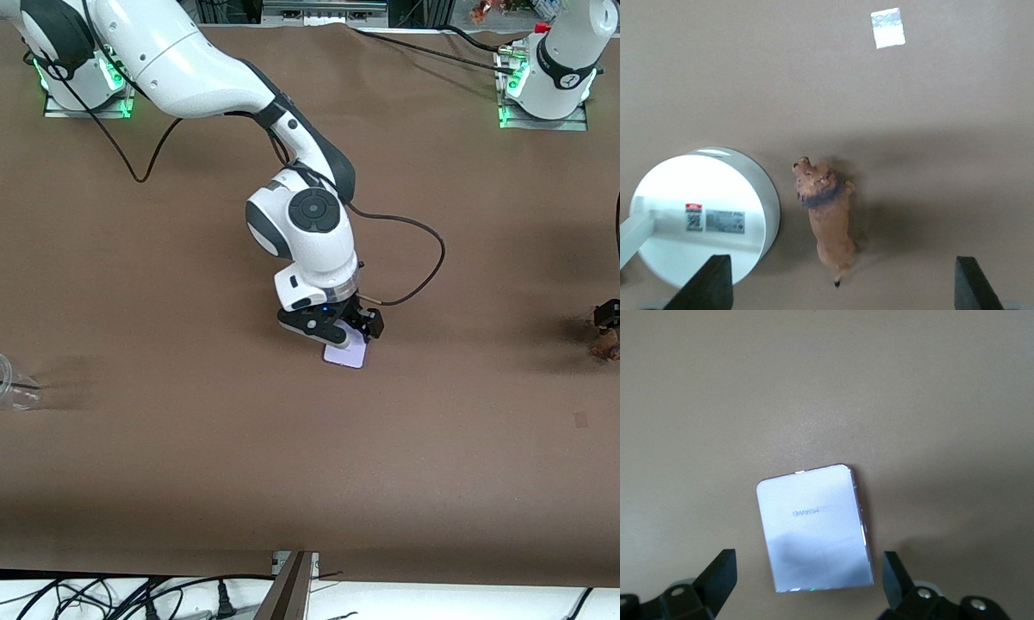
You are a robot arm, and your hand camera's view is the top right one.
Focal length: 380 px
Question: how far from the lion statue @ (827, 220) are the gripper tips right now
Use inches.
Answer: 4.6

